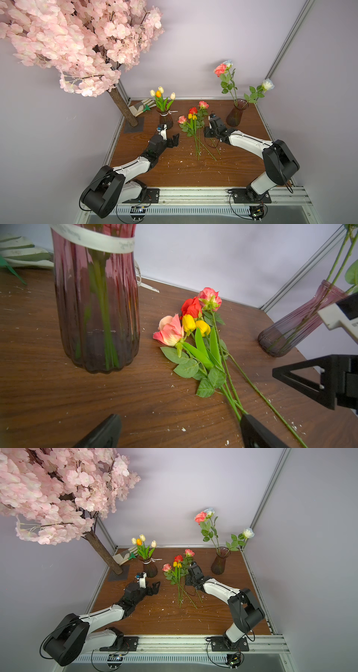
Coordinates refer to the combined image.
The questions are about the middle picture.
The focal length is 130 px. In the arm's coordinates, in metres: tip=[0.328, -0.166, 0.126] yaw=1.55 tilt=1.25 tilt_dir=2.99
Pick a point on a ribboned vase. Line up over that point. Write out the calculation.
Ribboned vase: pixel (96, 301)
Going straight down, the gripper lands at: (148, 441)
Offset right in the image ≈ -0.091 m
Offset up in the image ≈ 0.083 m
Image right, in the arm's axes = (cos(yaw), sin(yaw)) = (cos(1.55), sin(1.55)) = (0.021, 1.000)
Image up, in the arm's axes = (-sin(yaw), cos(yaw)) = (-1.000, 0.021)
Move = offset right * image right + offset up * image up = -0.091 * (0.021, 1.000) + 0.083 * (-1.000, 0.021) = (-0.085, -0.089) m
Goal = tip + move = (0.328, -0.166) + (-0.085, -0.089) = (0.243, -0.255) m
Distance to move = sqrt((-0.085)^2 + (-0.089)^2) = 0.123 m
Lined up already (within 0.02 m)? 0.123 >= 0.02, so no
